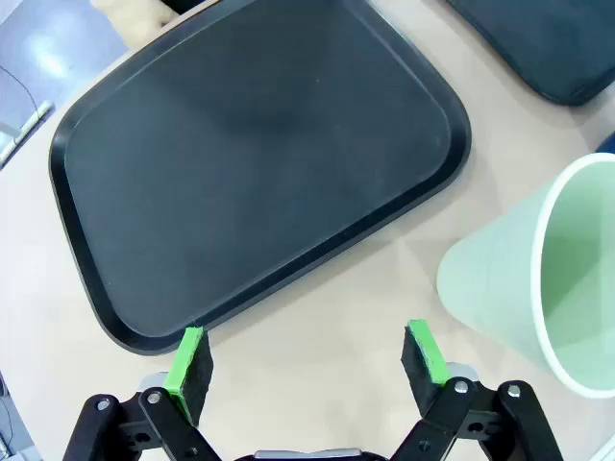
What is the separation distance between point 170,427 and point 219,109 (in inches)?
9.97

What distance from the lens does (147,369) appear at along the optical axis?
0.256 m

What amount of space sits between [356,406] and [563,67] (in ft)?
1.196

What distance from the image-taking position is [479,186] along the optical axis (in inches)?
9.65

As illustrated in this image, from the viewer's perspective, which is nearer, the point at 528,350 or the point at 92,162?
the point at 528,350

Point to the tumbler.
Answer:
(539, 279)

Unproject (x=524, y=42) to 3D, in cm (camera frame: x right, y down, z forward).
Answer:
(21.2, -18.9, 25.3)

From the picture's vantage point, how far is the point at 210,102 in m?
0.274

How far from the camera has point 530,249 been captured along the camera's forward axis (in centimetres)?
9.1

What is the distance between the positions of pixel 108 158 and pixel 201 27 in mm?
155

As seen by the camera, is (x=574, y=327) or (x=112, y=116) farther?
(x=112, y=116)

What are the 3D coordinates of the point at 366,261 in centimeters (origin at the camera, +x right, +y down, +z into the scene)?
(4.3, 1.8, 24.8)

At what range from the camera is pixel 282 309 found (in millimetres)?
251

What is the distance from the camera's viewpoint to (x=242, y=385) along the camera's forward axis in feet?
0.810

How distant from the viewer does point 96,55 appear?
130.9 cm

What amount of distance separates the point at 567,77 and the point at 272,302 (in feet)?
1.134

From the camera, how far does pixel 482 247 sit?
0.484 feet

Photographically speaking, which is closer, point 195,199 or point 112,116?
point 195,199
